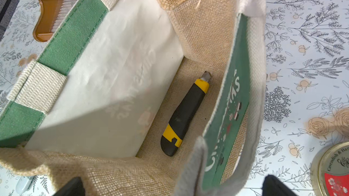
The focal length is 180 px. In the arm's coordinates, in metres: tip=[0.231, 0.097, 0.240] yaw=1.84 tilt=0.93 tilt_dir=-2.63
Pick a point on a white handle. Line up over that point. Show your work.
White handle: at (192, 186)
Where the gripper would land: (172, 186)
Offset right in the picture: about 0.010 m
Offset up in the picture: about 0.000 m
Picture right, in the arm's axes = (cos(yaw), sin(yaw)) = (cos(1.84), sin(1.84)) = (-0.266, 0.964)
Picture up, in the arm's axes = (-sin(yaw), cos(yaw)) = (-0.964, -0.266)
Move = offset right * picture right + offset up * picture up = 0.010 * (-0.266, 0.964) + 0.000 * (-0.964, -0.266) = (-0.003, 0.010) m
New position = tip + move = (0.231, 0.097) + (-0.003, 0.010) = (0.228, 0.107) m
Distance to move = sqrt((-0.003)^2 + 0.010^2) = 0.010 m
Lined up to begin with (within 0.02 m)? 0.010 < 0.02, so yes
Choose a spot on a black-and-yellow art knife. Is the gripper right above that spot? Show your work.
Black-and-yellow art knife: at (185, 113)
Where the gripper would land: (172, 186)
Offset right in the picture: about -0.046 m (measured in the arm's xy plane; from this camera angle, the point appears right of the landing spot)
Offset up in the picture: about 0.101 m
Picture right, in the arm's axes = (cos(yaw), sin(yaw)) = (cos(1.84), sin(1.84)) = (-0.266, 0.964)
Picture up, in the arm's axes = (-sin(yaw), cos(yaw)) = (-0.964, -0.266)
Move = offset right * picture right + offset up * picture up = -0.046 * (-0.266, 0.964) + 0.101 * (-0.964, -0.266) = (-0.085, -0.071) m
New position = tip + move = (0.231, 0.097) + (-0.085, -0.071) = (0.146, 0.026) m
Distance to move = sqrt((-0.085)^2 + (-0.071)^2) = 0.111 m
Lined up (within 0.02 m)? 0.111 >= 0.02, so no
